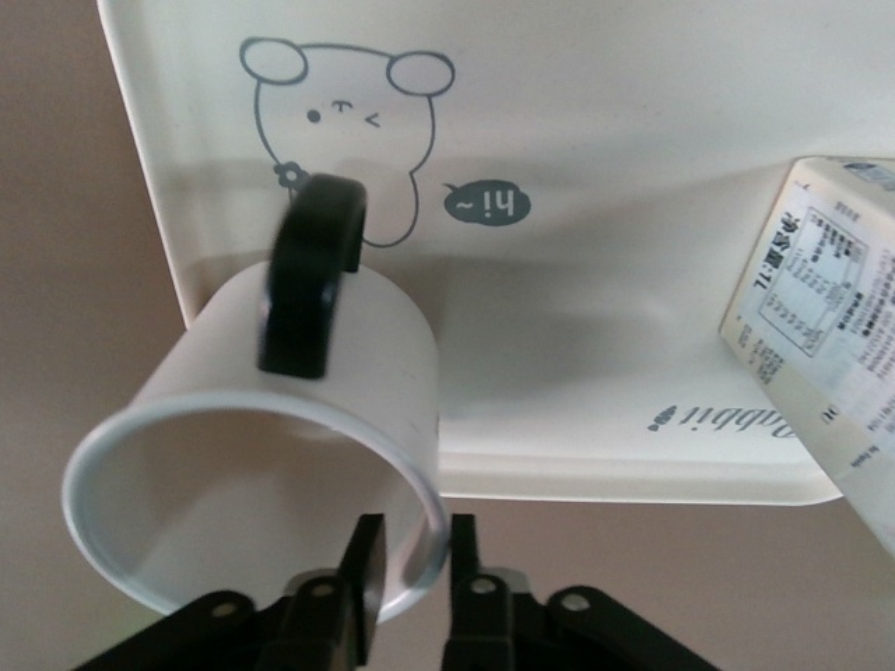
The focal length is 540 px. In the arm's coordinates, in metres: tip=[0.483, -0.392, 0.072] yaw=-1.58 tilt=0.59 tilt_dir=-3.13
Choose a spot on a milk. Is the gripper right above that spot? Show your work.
Milk: at (839, 322)
Where the gripper would land: (418, 546)
Gap right in the image ≈ 0.124 m
Gap up in the image ≈ 0.055 m
Image right, in the arm's axes = (cos(yaw), sin(yaw)) = (cos(-1.58), sin(-1.58)) = (-0.009, -1.000)
Image up, in the arm's axes = (-sin(yaw), cos(yaw)) = (1.000, -0.009)
Move = gap right × image right + gap up × image up = 0.124 × (-0.009, -1.000) + 0.055 × (1.000, -0.009) = (0.054, -0.124) m
Target = tip + move = (0.483, -0.392) + (0.054, -0.124) = (0.537, -0.516) m
Distance to move = √(0.054² + (-0.124)²) = 0.135 m
Lined up (within 0.02 m)? 0.135 ≥ 0.02, so no
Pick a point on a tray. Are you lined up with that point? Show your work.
Tray: at (588, 98)
Where the gripper would land: (418, 546)
Gap right in the image ≈ 0.054 m
Gap up in the image ≈ 0.107 m
Image right, in the arm's axes = (cos(yaw), sin(yaw)) = (cos(-1.58), sin(-1.58)) = (-0.009, -1.000)
Image up, in the arm's axes = (-sin(yaw), cos(yaw)) = (1.000, -0.009)
Move = gap right × image right + gap up × image up = 0.054 × (-0.009, -1.000) + 0.107 × (1.000, -0.009) = (0.107, -0.055) m
Target = tip + move = (0.483, -0.392) + (0.107, -0.055) = (0.590, -0.447) m
Distance to move = √(0.107² + (-0.055)²) = 0.120 m
Lined up (within 0.02 m)? 0.120 ≥ 0.02, so no
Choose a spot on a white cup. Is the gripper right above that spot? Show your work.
White cup: at (323, 421)
Where the gripper would land: (418, 546)
Gap right in the image ≈ -0.020 m
Gap up in the image ≈ 0.057 m
Image right, in the arm's axes = (cos(yaw), sin(yaw)) = (cos(-1.58), sin(-1.58)) = (-0.009, -1.000)
Image up, in the arm's axes = (-sin(yaw), cos(yaw)) = (1.000, -0.009)
Move = gap right × image right + gap up × image up = -0.020 × (-0.009, -1.000) + 0.057 × (1.000, -0.009) = (0.057, 0.019) m
Target = tip + move = (0.483, -0.392) + (0.057, 0.019) = (0.540, -0.373) m
Distance to move = √(0.057² + 0.019²) = 0.060 m
Lined up (within 0.02 m)? 0.060 ≥ 0.02, so no
